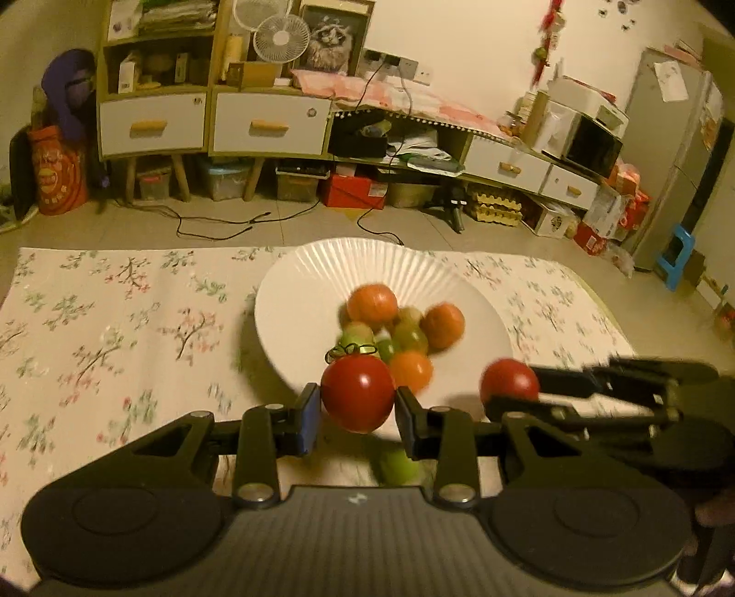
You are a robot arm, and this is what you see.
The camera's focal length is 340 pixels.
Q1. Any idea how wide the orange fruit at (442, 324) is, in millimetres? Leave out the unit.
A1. 35

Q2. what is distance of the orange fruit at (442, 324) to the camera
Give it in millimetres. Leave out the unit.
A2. 269

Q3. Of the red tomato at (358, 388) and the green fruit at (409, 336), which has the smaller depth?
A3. red tomato

